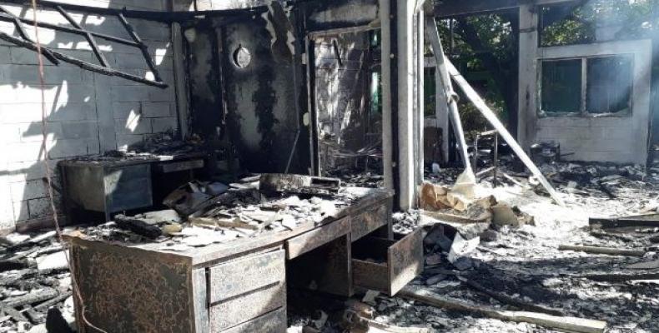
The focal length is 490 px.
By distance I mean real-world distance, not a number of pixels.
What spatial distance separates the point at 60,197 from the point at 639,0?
545 inches

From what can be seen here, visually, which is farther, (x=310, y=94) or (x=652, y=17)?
(x=652, y=17)

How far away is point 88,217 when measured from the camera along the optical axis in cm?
684

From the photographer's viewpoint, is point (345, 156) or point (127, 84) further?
point (345, 156)

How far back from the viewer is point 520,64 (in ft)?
34.1

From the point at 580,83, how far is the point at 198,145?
324 inches

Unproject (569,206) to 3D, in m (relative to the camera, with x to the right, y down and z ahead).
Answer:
(3.54, 0.58, 7.23)

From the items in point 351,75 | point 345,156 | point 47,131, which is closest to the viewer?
point 47,131

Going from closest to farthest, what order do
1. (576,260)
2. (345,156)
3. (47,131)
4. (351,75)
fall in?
(576,260) < (47,131) < (345,156) < (351,75)

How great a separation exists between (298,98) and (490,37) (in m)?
8.32

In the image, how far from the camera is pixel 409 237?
3816 millimetres

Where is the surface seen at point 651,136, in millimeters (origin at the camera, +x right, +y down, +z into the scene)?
(6743, -621, 10273)

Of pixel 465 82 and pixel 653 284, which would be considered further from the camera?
pixel 465 82

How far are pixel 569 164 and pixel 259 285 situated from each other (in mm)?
9272

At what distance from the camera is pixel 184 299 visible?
257 cm

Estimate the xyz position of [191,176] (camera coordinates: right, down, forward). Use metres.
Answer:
(-2.09, 0.16, 7.42)

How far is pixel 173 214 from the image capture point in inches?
136

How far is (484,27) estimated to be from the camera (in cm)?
1367

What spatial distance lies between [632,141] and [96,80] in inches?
394

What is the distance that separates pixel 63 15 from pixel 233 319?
17.2 feet

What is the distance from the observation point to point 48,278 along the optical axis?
15.5 ft

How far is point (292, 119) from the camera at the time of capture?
297 inches

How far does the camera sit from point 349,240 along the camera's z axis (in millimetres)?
3643
